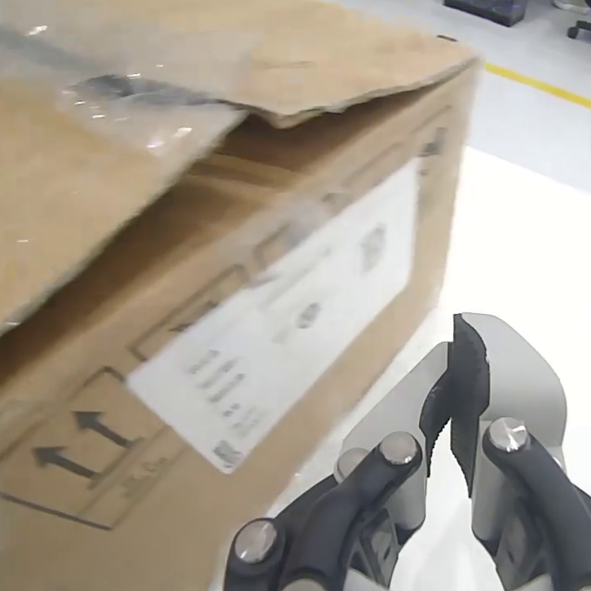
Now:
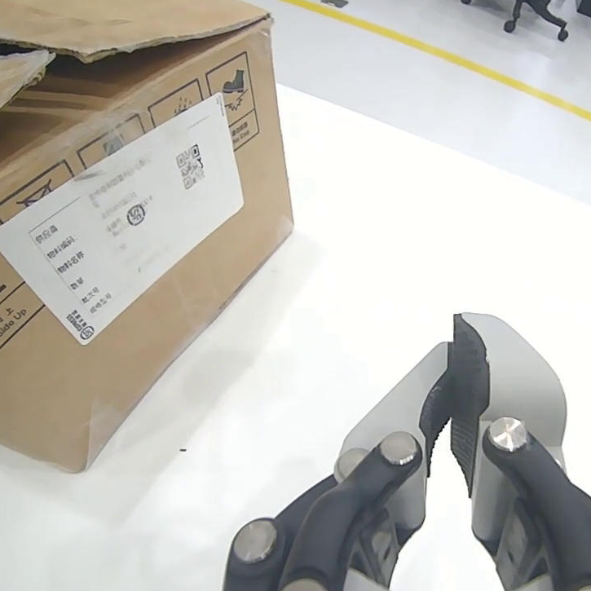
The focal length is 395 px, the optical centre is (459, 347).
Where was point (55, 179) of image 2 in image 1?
[223, 291]
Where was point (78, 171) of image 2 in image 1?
[254, 276]
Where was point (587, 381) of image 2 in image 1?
out of view
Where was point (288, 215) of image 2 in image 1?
[440, 284]
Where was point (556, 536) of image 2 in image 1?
on the gripper
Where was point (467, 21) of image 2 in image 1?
[573, 54]
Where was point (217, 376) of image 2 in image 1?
hidden
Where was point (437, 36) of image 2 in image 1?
[543, 70]
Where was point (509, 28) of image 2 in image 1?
out of view
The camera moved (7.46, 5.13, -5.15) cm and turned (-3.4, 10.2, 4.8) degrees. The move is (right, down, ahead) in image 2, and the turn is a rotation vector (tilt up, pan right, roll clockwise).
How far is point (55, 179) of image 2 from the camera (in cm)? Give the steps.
Same point in image 1: (223, 291)
Lens distortion: too large to triangulate
Estimated depth ~ 14.4 cm
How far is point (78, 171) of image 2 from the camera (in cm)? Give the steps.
Same point in image 1: (254, 276)
Lens distortion: too large to triangulate
Estimated depth ~ 15.1 cm
